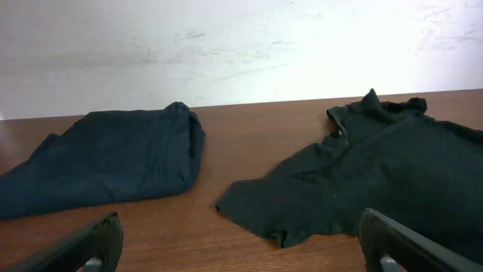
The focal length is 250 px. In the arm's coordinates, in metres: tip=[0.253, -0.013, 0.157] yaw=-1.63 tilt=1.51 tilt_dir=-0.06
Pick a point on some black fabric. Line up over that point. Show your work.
Black fabric: at (124, 157)
Going straight down, the gripper lands: below the picture
Offset right in the picture ≈ -0.181 m
Offset up in the picture ≈ 0.240 m
Picture right, in the arm's axes = (cos(yaw), sin(yaw)) = (cos(-1.63), sin(-1.63)) = (-0.059, -0.998)
Picture up, in the arm's axes = (-sin(yaw), cos(yaw)) = (0.998, -0.059)
Move = offset right · picture right + offset up · picture up = -0.181 · (-0.059, -0.998) + 0.240 · (0.998, -0.059) = (0.250, 0.166) m
New position = tip + move = (0.253, -0.013) + (0.250, 0.166) = (0.503, 0.153) m
Length of the move = √(0.250² + 0.166²) = 0.300 m
Lined up to begin with (within 0.02 m)? 0.300 ≥ 0.02, so no
